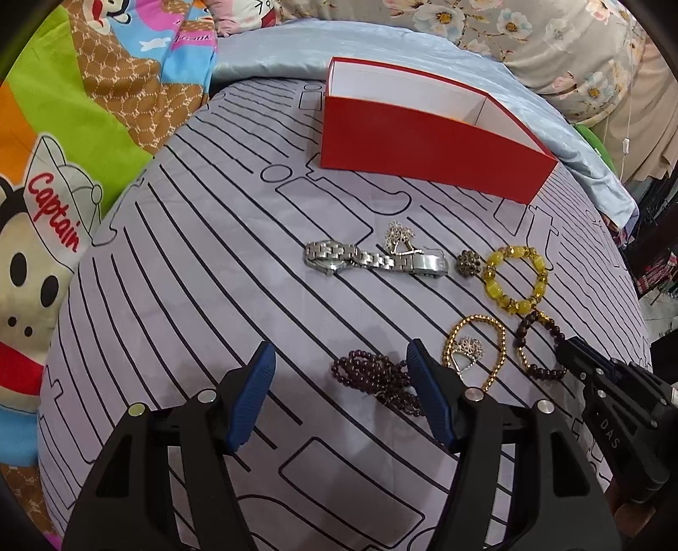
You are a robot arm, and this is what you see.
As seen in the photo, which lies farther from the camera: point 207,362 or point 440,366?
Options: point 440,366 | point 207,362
point 207,362
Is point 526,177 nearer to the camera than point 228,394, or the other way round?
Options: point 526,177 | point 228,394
point 228,394
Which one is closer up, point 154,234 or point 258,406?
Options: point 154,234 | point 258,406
point 258,406
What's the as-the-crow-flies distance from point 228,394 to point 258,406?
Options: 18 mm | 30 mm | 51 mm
18 mm
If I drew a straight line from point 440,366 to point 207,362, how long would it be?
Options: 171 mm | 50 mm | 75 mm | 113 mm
113 mm
